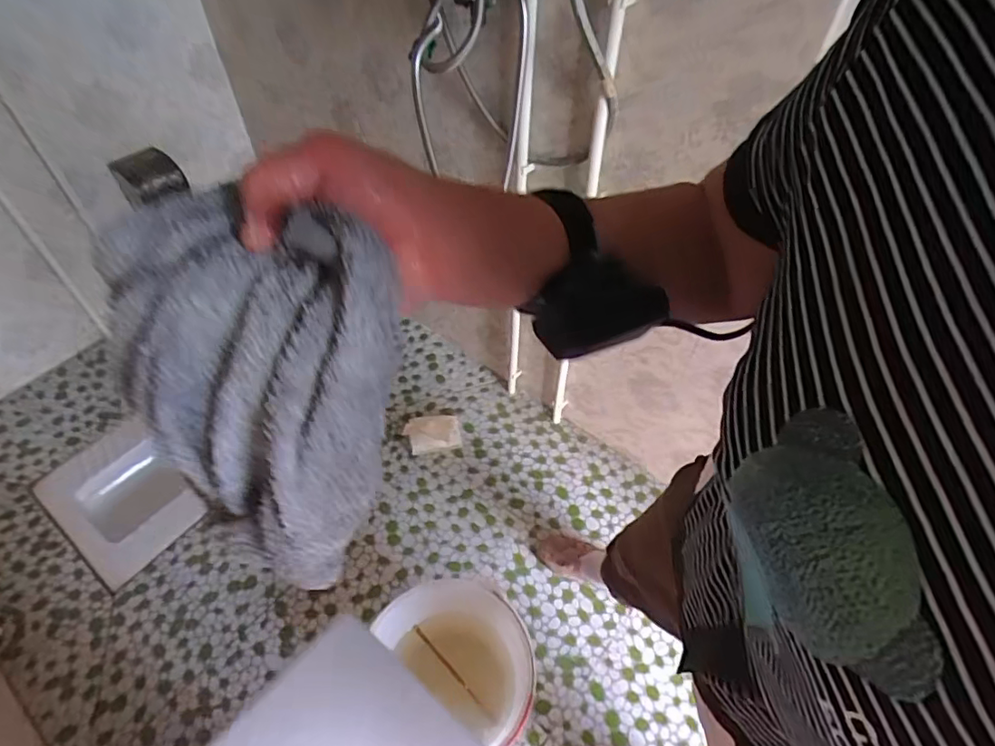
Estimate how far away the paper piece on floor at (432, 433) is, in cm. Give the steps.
Edges: (402, 433), (461, 433)
True span ≈ 15.0 cm
Apparent span = 461 - 402 = 59 px
Focal length ≈ 560 px
Distance from the camera = focal length * true span / apparent span = 560 * 15.0 / 59 = 142.4 cm
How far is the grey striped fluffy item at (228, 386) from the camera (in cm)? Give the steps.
Edges: (307, 205), (307, 590)
True span ≈ 17.2 cm
Apparent span = 590 - 205 = 385 px
Distance from the camera = focal length * true span / apparent span = 560 * 17.2 / 385 = 25.0 cm
